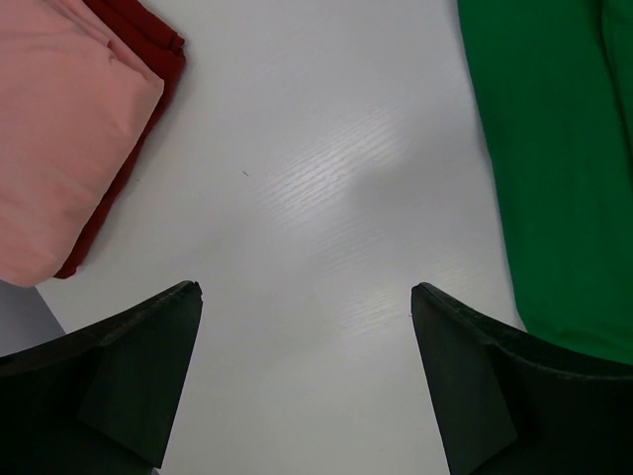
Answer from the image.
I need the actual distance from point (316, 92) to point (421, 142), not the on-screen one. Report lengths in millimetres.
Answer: 92 millimetres
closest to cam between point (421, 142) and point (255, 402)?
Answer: Point (421, 142)
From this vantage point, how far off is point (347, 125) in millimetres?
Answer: 307 millimetres
